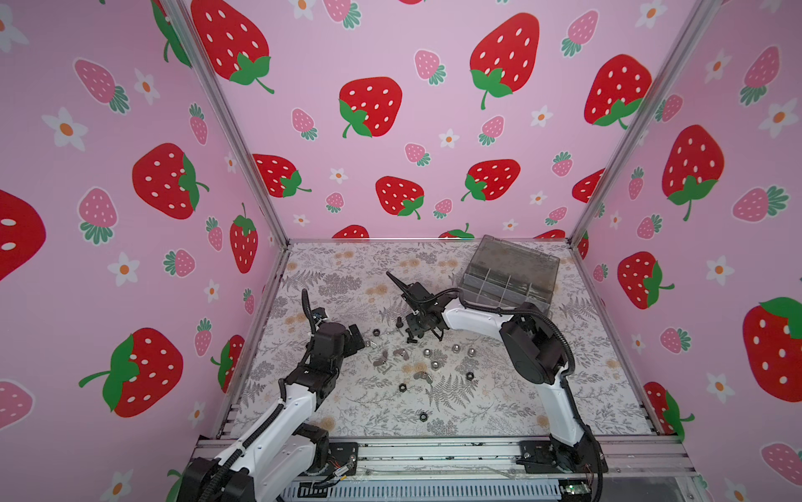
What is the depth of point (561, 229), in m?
1.24
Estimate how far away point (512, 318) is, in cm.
58.0
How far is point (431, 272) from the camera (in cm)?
113.7
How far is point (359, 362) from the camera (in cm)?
91.6
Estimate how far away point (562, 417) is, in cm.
61.4
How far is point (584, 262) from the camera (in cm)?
122.9
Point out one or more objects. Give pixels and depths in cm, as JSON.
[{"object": "silver wing nut", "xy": [380, 360], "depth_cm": 90.6}]
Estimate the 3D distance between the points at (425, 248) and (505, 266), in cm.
31.7
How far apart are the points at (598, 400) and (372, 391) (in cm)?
63.1
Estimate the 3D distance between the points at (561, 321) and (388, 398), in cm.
61.0
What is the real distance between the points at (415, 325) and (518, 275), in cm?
46.4
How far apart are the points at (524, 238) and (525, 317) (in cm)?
75.7
